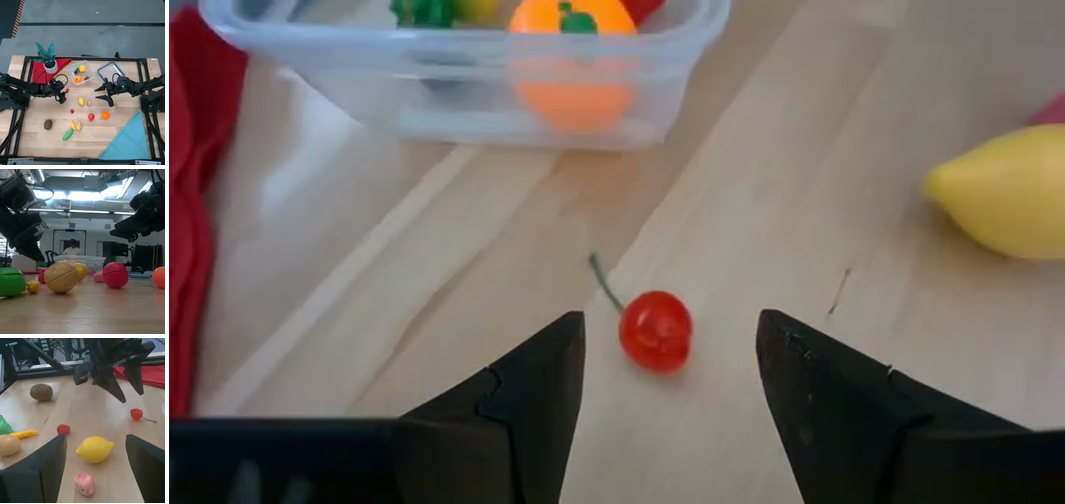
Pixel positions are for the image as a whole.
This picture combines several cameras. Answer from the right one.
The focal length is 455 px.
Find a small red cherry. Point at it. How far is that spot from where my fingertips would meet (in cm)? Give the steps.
Where the fingertips would meet: at (663, 336), depth ≈ 11.0 cm
Small red cherry: at (655, 332), depth ≈ 13.7 cm
Forward = object depth − fingertip depth = 13.7 − 11.0 = 2.7 cm
Right of the fingertips ≈ 0.0 cm
Down from the fingertips ≈ 0.4 cm
Distance = √(forward² + right² + down²) = √(2.7² + 0.0² + 0.4²) = 2.7 cm
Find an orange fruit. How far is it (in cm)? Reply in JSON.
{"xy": [573, 63], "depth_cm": 12.6}
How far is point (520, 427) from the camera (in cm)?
7.5
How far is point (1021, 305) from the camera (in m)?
0.156
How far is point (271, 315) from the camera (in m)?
0.165
